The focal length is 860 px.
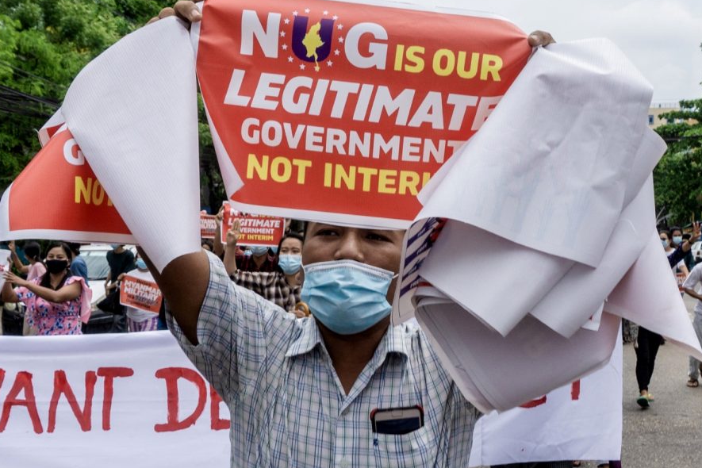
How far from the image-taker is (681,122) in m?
43.3

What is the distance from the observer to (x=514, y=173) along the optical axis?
1.46 meters

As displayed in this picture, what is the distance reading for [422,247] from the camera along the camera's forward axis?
156 cm

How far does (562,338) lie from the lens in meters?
1.59

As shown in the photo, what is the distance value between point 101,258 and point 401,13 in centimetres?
1403

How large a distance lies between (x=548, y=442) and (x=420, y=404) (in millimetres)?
2611

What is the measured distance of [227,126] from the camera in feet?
5.94

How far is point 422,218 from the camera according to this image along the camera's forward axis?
4.69 ft

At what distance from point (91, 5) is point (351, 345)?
2155 cm

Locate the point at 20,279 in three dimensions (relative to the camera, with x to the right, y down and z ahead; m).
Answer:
(-2.88, 0.40, 7.51)

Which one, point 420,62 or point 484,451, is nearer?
point 420,62

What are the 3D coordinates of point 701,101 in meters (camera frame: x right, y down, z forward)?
(16.71, -6.33, 40.73)

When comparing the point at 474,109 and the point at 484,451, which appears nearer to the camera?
the point at 474,109

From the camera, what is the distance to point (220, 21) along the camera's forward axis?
1.82 meters

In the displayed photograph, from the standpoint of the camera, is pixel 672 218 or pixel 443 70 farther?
pixel 672 218

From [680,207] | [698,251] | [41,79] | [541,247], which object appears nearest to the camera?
[541,247]

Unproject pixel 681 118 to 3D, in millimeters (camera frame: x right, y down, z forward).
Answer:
(16150, -5636, 41736)

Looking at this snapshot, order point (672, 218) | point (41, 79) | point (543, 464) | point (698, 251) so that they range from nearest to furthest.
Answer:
point (543, 464) < point (41, 79) < point (698, 251) < point (672, 218)

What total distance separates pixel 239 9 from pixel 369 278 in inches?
25.5

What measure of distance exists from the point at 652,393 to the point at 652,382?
0.77m

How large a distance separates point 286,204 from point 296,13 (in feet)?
1.34

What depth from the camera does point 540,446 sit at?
4.19m

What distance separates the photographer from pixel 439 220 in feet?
5.10
